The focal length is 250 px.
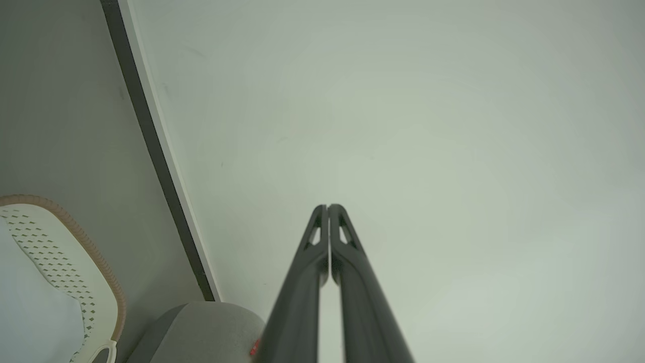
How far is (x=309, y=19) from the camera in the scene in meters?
0.515

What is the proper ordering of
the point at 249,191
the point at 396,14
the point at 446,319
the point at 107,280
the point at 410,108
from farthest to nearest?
the point at 446,319 > the point at 249,191 > the point at 410,108 > the point at 396,14 > the point at 107,280

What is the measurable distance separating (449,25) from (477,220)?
536 mm

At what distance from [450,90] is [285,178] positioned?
0.470 m

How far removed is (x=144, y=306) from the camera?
636mm

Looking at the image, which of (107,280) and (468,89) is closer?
(107,280)

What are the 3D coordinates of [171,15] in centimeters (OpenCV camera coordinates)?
(-33.3, -38.7, 51.6)

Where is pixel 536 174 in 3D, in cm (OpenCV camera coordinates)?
(59.0, -5.1, 66.1)

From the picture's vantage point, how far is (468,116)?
600 mm

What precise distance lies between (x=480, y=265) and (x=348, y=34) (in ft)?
2.670

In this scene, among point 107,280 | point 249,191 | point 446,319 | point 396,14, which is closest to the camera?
point 107,280

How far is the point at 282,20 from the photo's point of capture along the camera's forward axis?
0.517m

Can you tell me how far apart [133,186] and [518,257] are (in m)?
1.167

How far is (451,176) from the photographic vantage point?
26.58 inches

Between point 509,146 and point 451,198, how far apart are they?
0.638 feet

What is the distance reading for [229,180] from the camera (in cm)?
70.0

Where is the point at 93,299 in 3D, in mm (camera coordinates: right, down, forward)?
(-393, 182, 397)

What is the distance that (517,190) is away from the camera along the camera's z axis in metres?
0.686

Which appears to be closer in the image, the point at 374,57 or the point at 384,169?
the point at 374,57

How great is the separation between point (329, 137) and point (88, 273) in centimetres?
54.3

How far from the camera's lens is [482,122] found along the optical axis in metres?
0.605

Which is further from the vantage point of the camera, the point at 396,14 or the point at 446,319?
the point at 446,319

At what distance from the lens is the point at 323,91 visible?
1.913 feet
